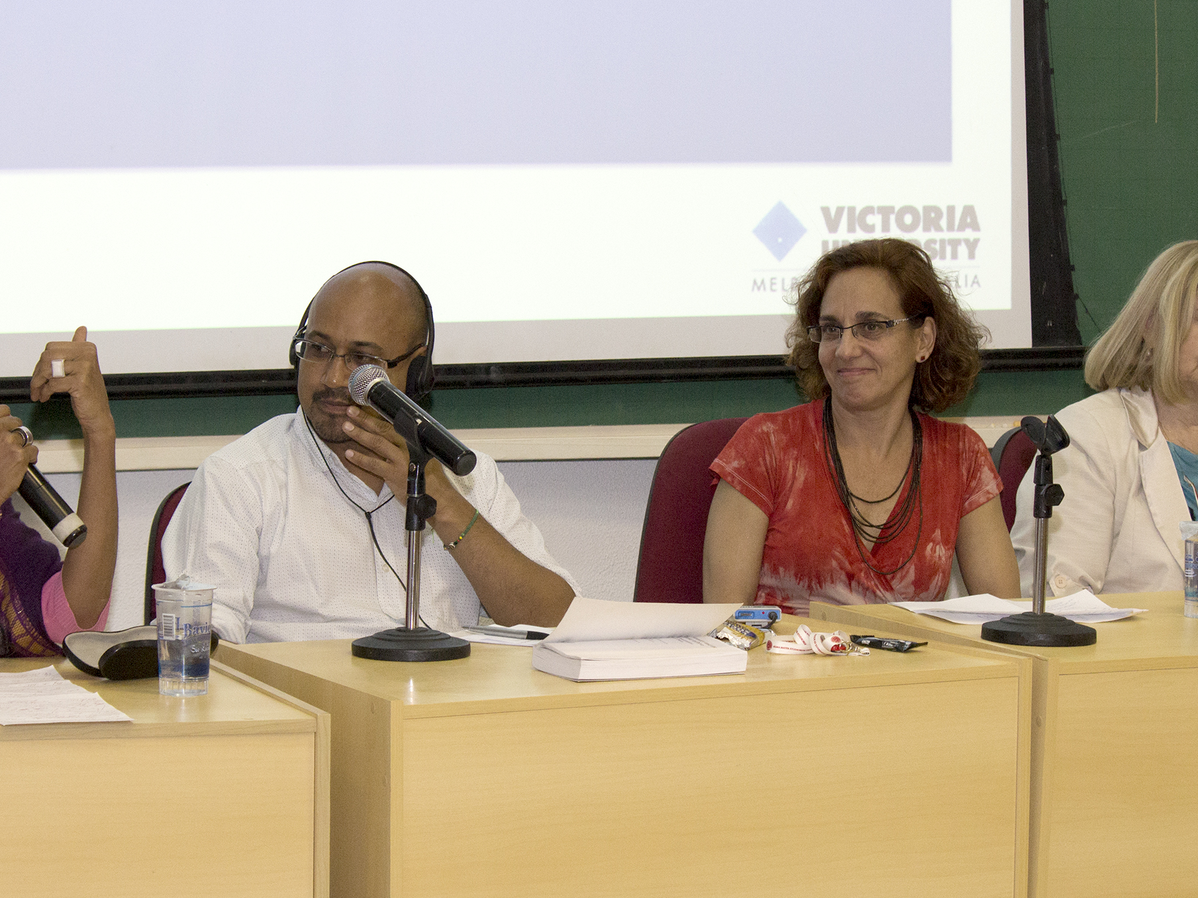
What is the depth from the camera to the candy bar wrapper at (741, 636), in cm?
498.7
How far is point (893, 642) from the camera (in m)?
4.962
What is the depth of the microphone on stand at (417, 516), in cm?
490.8
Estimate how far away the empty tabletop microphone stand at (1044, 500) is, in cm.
502.6
